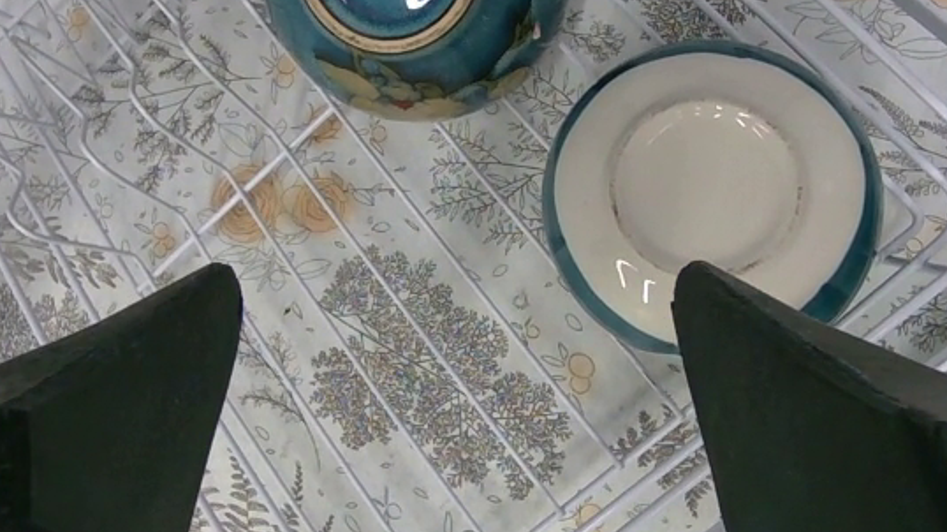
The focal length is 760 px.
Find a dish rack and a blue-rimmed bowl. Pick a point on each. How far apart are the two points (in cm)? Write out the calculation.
Dish rack: pixel (470, 469), depth ≈ 32.4 cm
Blue-rimmed bowl: pixel (713, 164), depth ≈ 22.6 cm
Gap across the image ≈ 14.6 cm
Depth gap = 32.4 − 22.6 = 9.8 cm
Total distance = √(gap across the image² + depth gap²) = √(14.6² + 9.8²) = 17.6 cm
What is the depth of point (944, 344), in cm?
27.9
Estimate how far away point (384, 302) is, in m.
0.347
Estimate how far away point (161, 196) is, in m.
0.392
